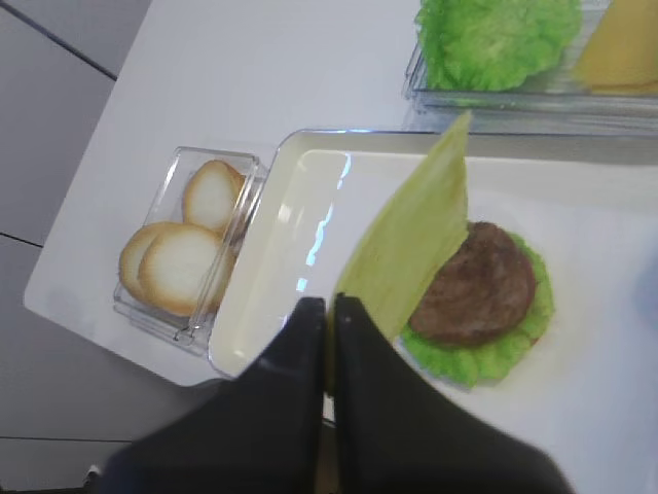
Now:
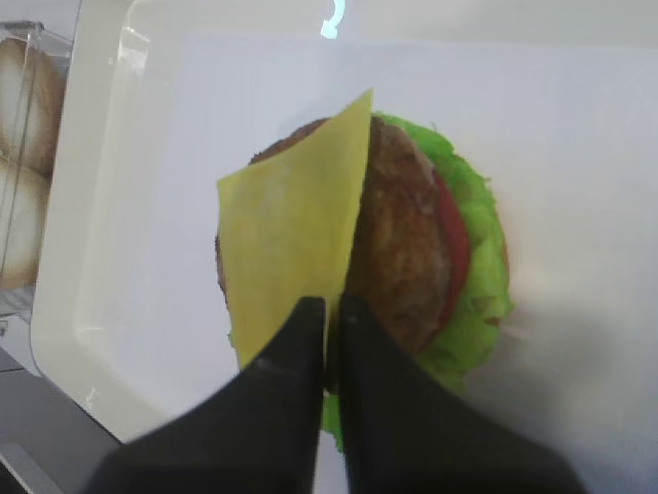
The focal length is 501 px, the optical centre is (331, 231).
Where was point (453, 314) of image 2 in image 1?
[525, 314]
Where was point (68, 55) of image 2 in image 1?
[266, 176]
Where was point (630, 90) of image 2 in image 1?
[600, 226]
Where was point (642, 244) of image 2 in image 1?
[607, 290]
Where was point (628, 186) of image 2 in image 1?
[601, 265]
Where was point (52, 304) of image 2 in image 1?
[225, 327]
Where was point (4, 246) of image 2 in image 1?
[208, 283]
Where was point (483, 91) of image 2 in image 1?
[533, 221]
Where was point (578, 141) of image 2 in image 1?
[578, 246]
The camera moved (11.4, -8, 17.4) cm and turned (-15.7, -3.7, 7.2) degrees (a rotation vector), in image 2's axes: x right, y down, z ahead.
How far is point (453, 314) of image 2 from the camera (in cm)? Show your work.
In image 1: (525, 314)
Lens distortion: small
Corrected for the turn = (525, 314) rotated by (15.7, 3.7, -7.2) degrees = (564, 149)
Parallax in y = 149 - 314 = -165 px
Pixels from centre = 149 - 231 = -82 px
Depth = (focal length * move down - pixels from centre * move ahead) / parallax = (501 * (-8) - (-82) * 17.4) / (-165) = (-4008 - (-1426.8)) / (-165) = -2581.2 / (-165) = 15.6 cm
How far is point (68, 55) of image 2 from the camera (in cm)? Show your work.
In image 1: (266, 176)
Lens distortion: small
Corrected for the turn = (266, 176) rotated by (15.7, 3.7, -7.2) degrees = (280, 38)
Parallax in x = 280 - 68 = 212 px
Pixels from centre = 280 - 331 = -51 px
Depth = (focal length * move right - pixels from centre * move ahead) / parallax = (501 * 11.4 - (-51) * 17.4) / 212 = (5711.4 - (-887.4)) / 212 = 6598.8 / 212 = 31.1 cm
